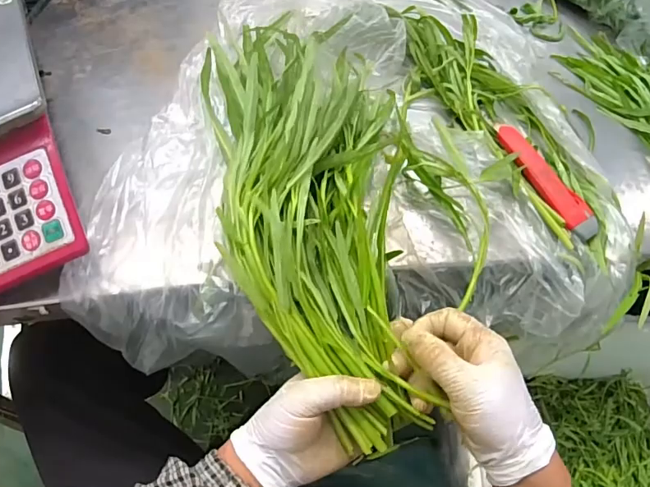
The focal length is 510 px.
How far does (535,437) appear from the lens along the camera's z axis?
27.3 centimetres

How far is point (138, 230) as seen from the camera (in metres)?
0.363

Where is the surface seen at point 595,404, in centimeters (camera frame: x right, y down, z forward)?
(52.9, 29.0, 83.8)

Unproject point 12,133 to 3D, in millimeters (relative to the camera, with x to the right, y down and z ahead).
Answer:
(-228, -91, 317)

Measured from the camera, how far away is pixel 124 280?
354 millimetres

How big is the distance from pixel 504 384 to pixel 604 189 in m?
0.299

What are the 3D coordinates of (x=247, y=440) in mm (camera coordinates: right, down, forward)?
(-52, 130, 313)

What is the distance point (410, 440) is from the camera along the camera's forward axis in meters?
0.501

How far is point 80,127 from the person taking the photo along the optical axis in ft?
1.429

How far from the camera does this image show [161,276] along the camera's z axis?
1.160ft

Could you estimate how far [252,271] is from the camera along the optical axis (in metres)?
0.332

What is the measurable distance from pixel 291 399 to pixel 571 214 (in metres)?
0.324

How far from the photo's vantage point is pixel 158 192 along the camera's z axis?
0.373 metres

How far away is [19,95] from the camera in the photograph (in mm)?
313

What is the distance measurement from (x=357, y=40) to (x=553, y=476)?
16.83 inches

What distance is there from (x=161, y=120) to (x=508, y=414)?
1.160ft

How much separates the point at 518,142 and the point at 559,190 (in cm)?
6.4
